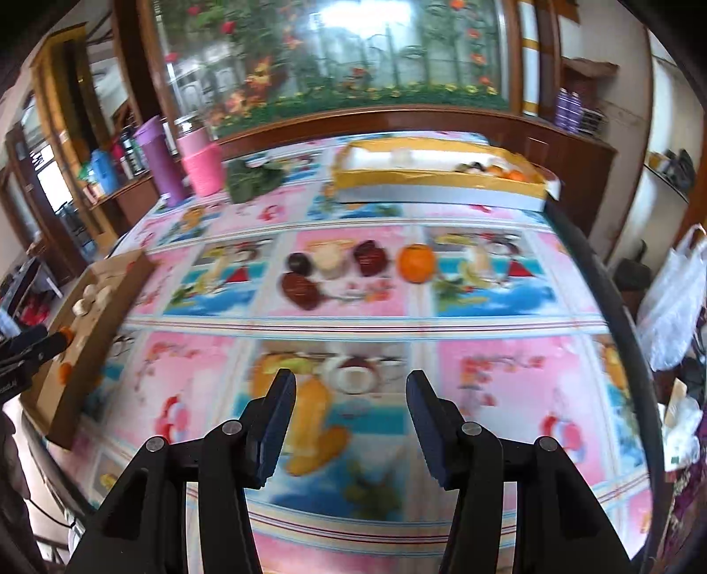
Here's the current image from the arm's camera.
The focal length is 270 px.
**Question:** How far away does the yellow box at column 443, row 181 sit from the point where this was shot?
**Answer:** 29.2 cm

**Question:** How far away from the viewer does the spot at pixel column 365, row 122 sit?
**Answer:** 106.1 cm

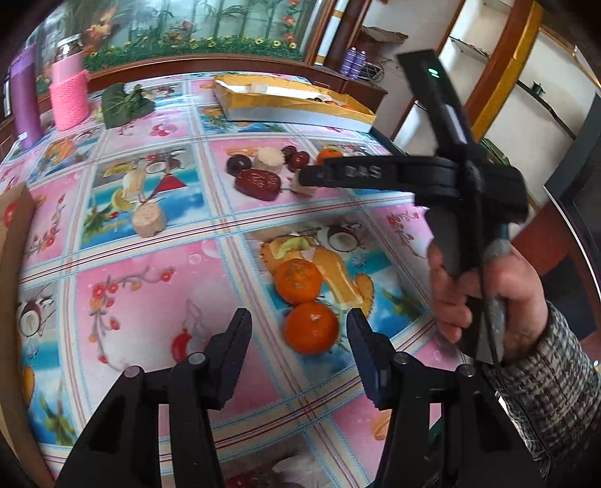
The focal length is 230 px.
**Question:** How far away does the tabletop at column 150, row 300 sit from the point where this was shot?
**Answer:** 13.0 cm

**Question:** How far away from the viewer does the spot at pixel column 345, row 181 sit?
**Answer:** 13.3 cm

